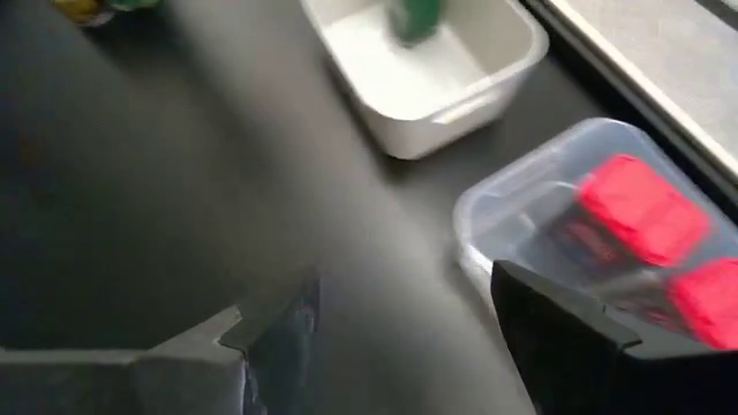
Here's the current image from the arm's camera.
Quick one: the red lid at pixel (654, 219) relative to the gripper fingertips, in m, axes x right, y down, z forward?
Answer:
(0.156, -0.013, 0.113)
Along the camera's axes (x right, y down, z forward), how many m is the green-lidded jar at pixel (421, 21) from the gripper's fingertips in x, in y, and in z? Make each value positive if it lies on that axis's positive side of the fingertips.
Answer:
(0.032, -0.195, 0.238)
